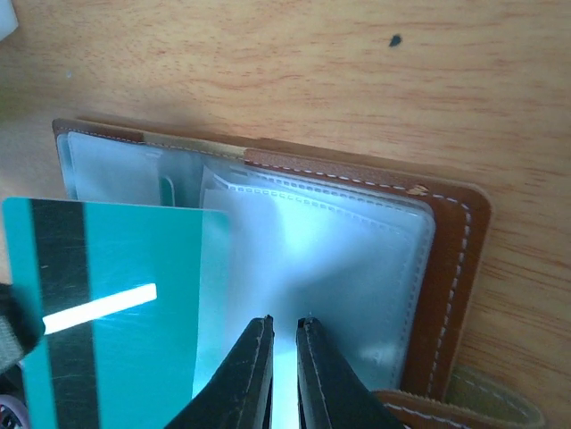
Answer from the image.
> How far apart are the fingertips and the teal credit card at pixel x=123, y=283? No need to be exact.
approx. 5 centimeters
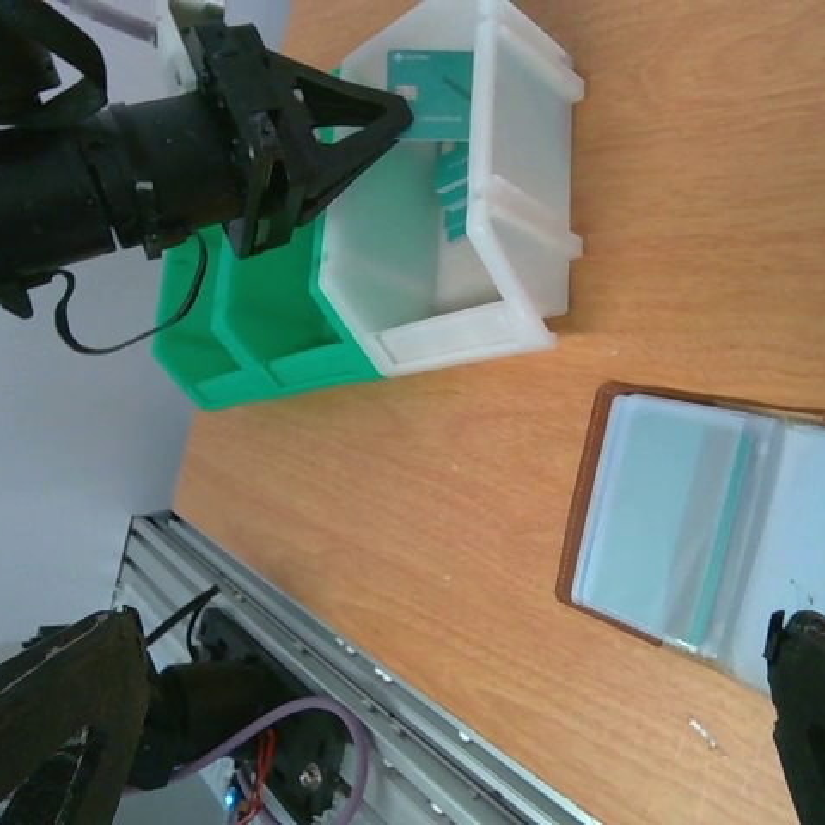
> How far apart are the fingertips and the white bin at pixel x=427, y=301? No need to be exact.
approx. 33 centimeters
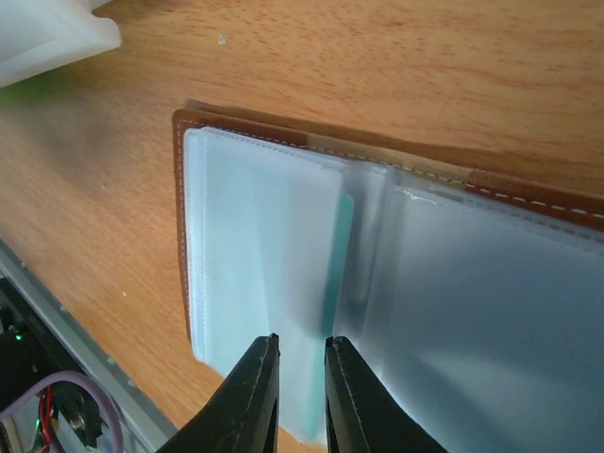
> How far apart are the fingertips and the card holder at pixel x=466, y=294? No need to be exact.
approx. 4 centimeters
